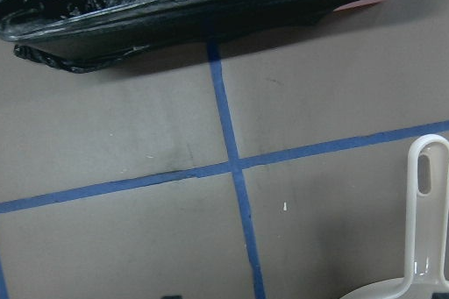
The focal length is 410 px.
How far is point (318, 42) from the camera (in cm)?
38.1
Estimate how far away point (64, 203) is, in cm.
38.2
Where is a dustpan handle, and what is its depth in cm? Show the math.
Position in the image: (431, 153)
Edges: (425, 282), (431, 135)
Size in pixels = √((431 - 425)² + (282 - 135)²) = 147 px
Actual size ≈ 14.5 cm
Distance = focal length × actual size / size in pixels = 410 × 14.5 / 147 = 40.4 cm
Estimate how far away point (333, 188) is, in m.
0.394
